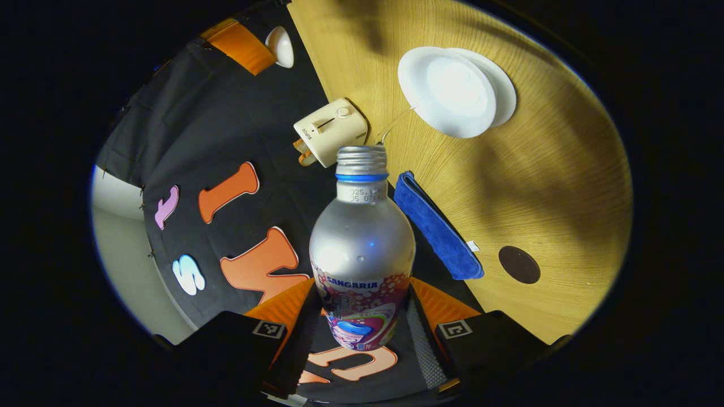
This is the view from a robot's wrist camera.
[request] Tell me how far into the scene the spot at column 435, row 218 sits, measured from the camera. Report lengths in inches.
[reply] 15.1 inches
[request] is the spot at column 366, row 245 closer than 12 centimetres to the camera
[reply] Yes
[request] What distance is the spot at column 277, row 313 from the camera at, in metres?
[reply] 0.081 metres
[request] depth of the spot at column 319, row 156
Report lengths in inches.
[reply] 16.1 inches
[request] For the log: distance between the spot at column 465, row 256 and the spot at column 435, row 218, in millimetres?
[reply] 129 millimetres
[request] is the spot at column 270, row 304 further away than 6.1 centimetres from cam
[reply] Yes
